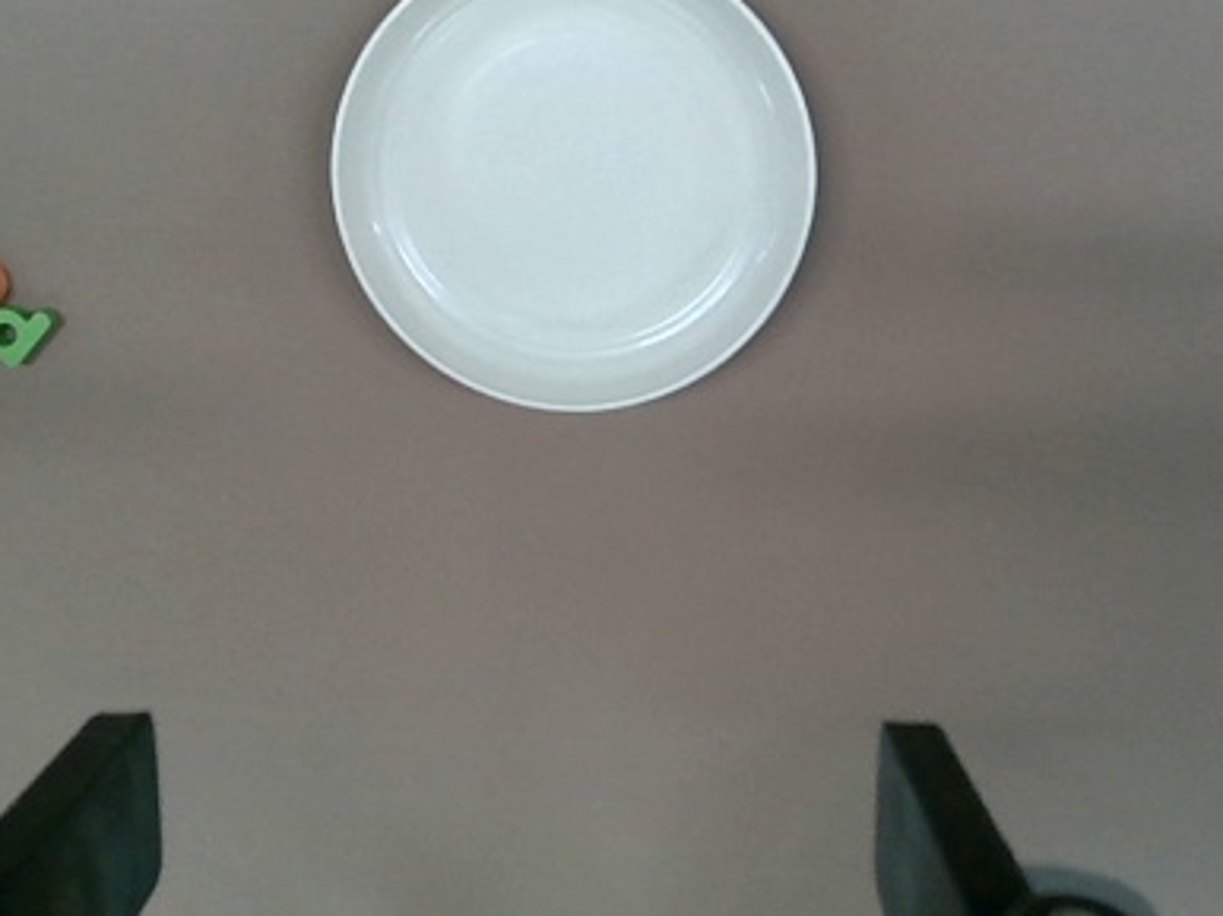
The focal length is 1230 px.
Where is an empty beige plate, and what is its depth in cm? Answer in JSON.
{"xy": [571, 169], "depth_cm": 52.4}
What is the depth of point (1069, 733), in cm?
59.5
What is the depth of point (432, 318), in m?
0.536
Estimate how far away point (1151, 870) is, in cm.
61.5
